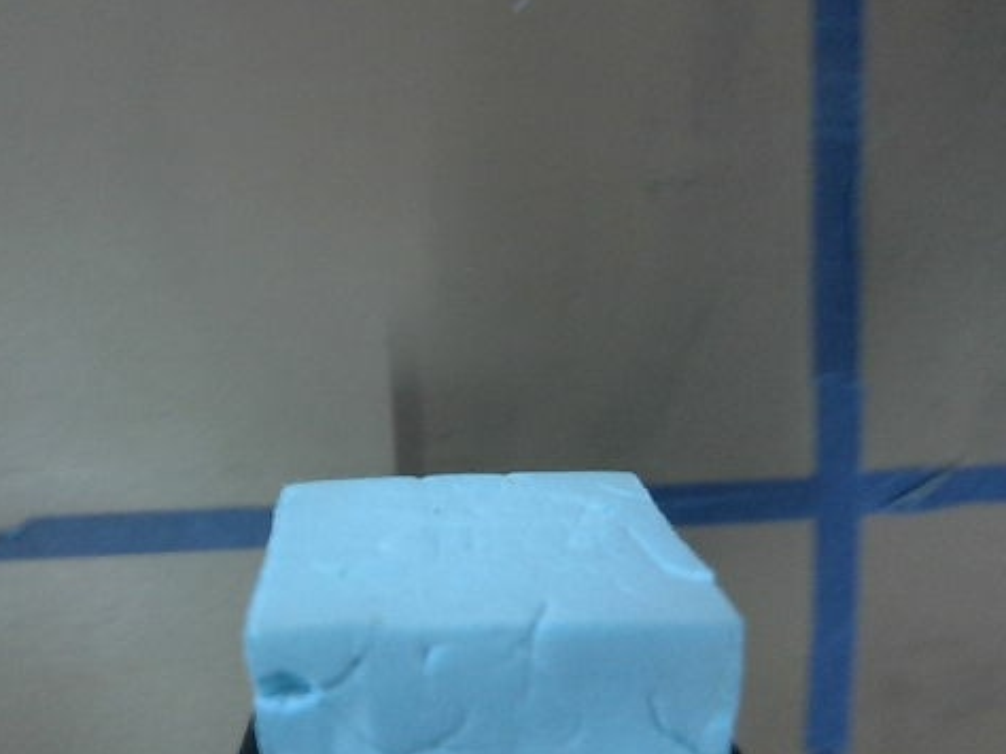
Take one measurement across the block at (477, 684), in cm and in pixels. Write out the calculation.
Actual span ≈ 5.7 cm
Opposite edges: (255, 684), (739, 684)
Span in pixels = 739 - 255 = 484 px
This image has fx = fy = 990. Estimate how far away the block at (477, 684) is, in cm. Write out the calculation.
Depth = focal length × actual span / span in pixels = 990 × 5.7 / 484 = 11.7 cm
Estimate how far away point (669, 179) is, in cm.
19.5
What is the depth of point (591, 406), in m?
0.21
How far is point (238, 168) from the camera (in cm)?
19.6
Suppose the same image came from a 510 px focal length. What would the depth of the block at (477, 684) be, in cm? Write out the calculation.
Depth = focal length × actual span / span in pixels = 510 × 5.7 / 484 = 6.0 cm
